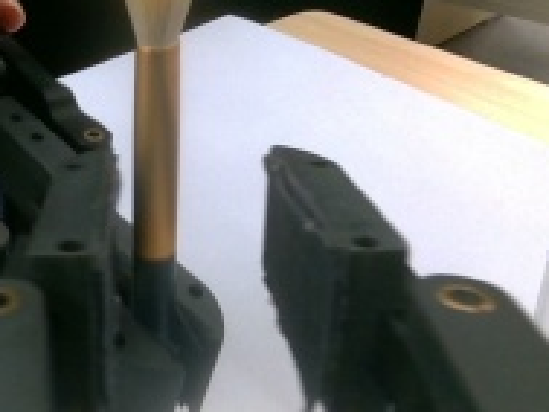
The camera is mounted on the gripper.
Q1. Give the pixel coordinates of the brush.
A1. (158,149)

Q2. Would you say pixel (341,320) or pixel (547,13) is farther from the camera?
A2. It's pixel (547,13).

